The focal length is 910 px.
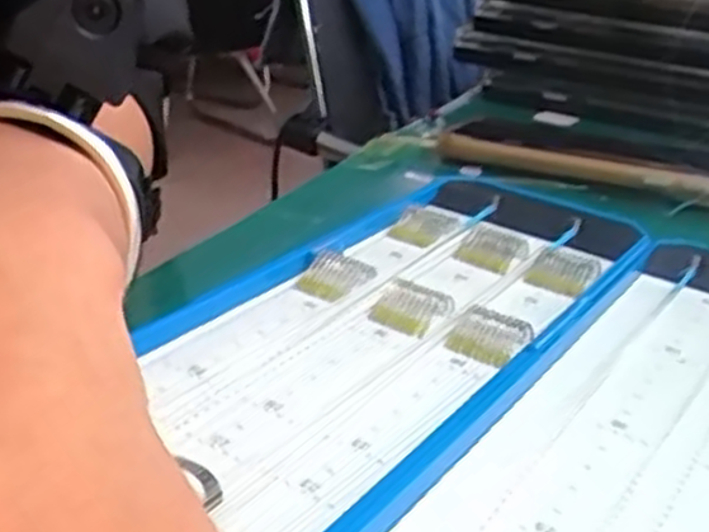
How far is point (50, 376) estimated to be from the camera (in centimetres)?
14.9

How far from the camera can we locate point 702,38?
555 mm

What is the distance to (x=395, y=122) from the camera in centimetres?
92.1

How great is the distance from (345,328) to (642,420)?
3.45 inches

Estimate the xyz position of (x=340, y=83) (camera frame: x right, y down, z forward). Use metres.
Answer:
(-0.013, -0.172, 0.856)

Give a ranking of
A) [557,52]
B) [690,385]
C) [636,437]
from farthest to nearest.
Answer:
[557,52] > [690,385] > [636,437]

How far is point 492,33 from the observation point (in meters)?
0.58

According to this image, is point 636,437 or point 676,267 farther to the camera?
point 676,267

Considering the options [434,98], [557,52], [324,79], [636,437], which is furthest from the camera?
[434,98]

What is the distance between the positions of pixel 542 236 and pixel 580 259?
0.073 feet

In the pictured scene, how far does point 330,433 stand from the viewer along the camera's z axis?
0.22 meters

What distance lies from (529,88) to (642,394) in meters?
0.36

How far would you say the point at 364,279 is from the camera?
0.29 metres

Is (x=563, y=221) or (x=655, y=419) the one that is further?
(x=563, y=221)

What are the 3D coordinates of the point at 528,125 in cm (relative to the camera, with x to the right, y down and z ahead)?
(10.9, -8.8, 56.9)

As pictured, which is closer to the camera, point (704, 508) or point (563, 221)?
point (704, 508)

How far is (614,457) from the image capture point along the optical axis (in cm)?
22.1

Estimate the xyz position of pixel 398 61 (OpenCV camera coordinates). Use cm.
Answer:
(4.5, -20.5, 91.0)

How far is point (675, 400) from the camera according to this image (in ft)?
0.81

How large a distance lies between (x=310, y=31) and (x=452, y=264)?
582mm

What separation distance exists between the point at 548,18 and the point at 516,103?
2.23 inches

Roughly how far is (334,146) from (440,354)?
583 mm

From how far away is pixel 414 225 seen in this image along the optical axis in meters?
0.34
